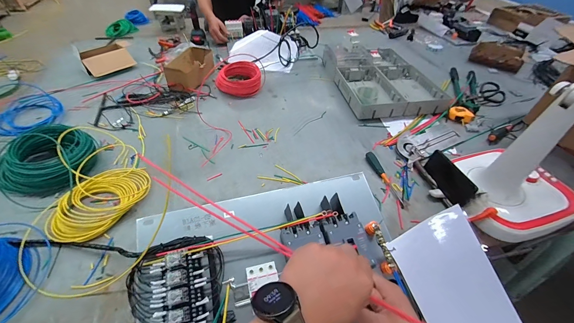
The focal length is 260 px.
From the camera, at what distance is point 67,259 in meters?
0.540

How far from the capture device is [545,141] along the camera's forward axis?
0.565 m

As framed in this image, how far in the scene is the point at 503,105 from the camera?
1.002 metres

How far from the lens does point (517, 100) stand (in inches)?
40.59

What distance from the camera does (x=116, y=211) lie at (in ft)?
1.945

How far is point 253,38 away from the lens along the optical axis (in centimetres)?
115.7

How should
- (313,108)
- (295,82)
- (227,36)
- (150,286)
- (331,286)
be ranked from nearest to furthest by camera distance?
1. (331,286)
2. (150,286)
3. (313,108)
4. (295,82)
5. (227,36)

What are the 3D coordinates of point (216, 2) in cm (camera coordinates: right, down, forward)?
(-47.9, -107.5, 173.6)

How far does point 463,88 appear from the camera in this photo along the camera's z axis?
42.89 inches

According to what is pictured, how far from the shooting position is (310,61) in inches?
48.62

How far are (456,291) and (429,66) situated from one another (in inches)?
40.50

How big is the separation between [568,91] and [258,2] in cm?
133.1

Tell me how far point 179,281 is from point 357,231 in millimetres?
333

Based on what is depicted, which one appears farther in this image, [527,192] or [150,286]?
[527,192]

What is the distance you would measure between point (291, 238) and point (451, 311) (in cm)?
42.2

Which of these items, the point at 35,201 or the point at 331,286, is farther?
the point at 35,201

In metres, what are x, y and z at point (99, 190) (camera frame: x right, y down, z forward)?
(-0.474, 0.072, 0.648)

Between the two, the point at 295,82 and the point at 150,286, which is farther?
the point at 295,82

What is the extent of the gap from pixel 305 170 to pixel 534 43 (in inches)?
62.97

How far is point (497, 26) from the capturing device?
5.524ft

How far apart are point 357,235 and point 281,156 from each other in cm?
36.0

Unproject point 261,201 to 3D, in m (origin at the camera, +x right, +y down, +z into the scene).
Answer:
(-0.058, 0.089, 0.581)

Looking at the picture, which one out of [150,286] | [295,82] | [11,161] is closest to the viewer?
[150,286]
